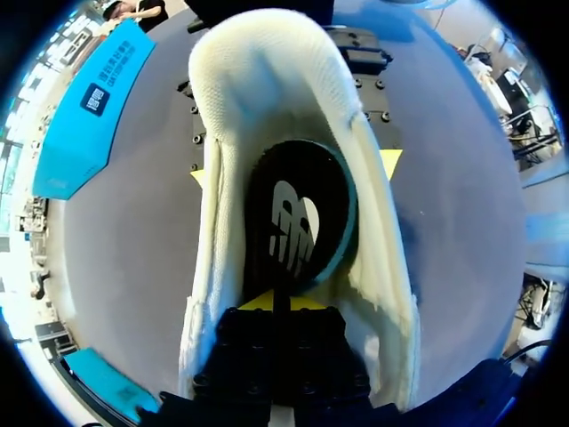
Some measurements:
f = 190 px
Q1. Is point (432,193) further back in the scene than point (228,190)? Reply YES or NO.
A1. YES

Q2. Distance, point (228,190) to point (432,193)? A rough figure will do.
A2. 16 cm

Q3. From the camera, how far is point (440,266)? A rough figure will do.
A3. 12 cm

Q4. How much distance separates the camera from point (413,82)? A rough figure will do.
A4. 13 cm

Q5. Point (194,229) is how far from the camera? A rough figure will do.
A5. 16 cm

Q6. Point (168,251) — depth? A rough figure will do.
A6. 16 cm

